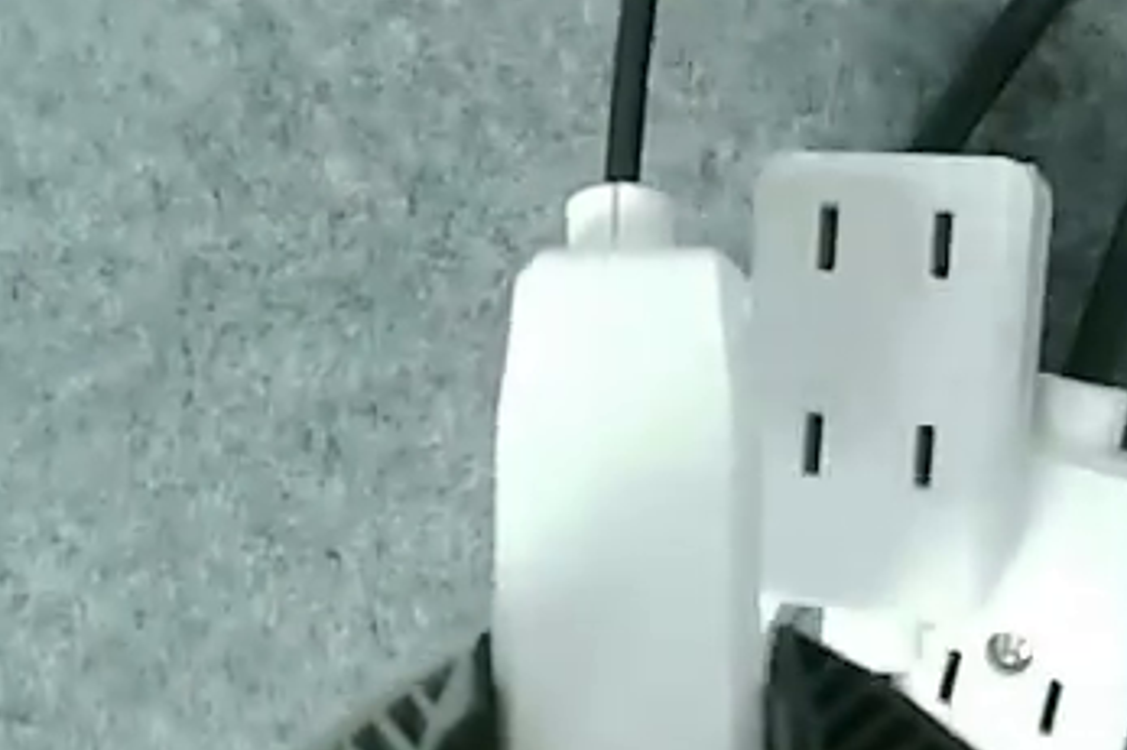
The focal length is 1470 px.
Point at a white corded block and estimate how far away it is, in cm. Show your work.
Position in the image: (625, 527)
Edge pixels: (495, 527), (755, 527)
Span in pixels = 755 - 495 = 260 px
Actual span ≈ 2.2 cm
Distance = focal length × actual span / span in pixels = 1470 × 2.2 / 260 = 12.4 cm
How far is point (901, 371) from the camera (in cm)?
17.3
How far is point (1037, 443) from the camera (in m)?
0.179
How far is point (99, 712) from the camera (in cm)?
28.8
